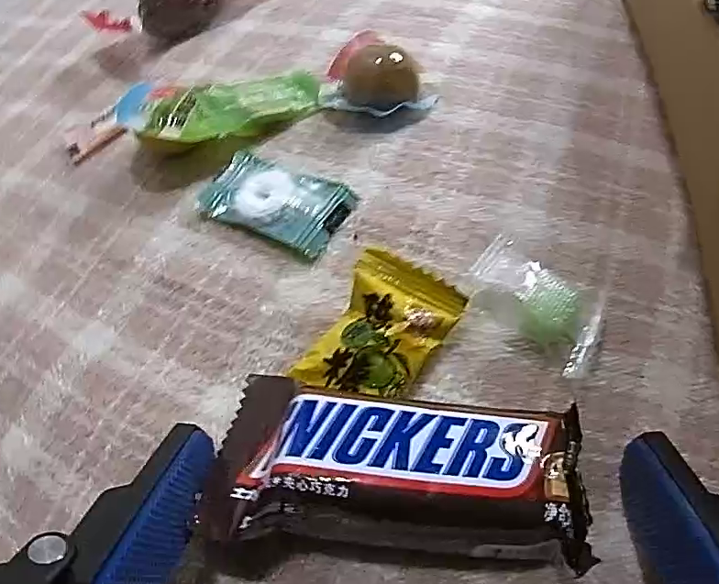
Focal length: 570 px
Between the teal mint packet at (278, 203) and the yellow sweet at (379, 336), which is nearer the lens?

the yellow sweet

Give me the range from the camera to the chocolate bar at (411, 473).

around 3.7 inches

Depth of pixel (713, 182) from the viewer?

around 4.6 inches

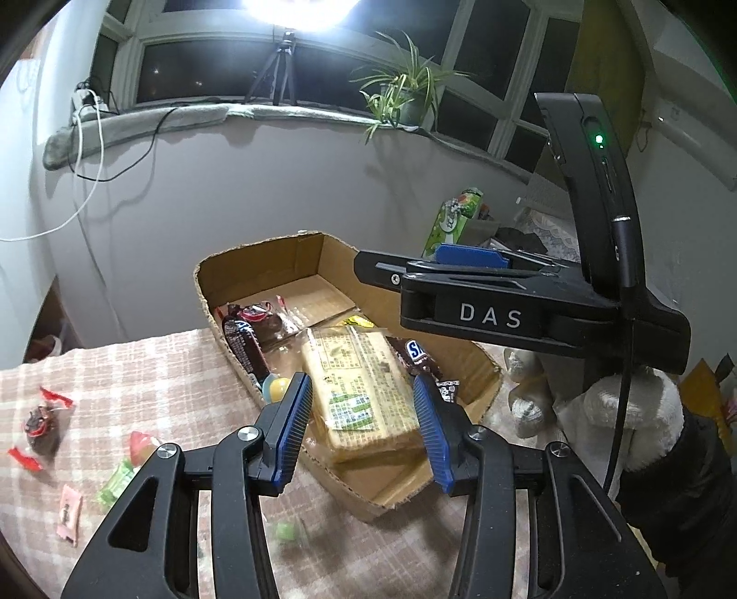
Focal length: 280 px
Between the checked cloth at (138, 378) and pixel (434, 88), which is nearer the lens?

the checked cloth at (138, 378)

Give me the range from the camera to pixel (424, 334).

around 10.7 inches

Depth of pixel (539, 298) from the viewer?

around 3.0 inches

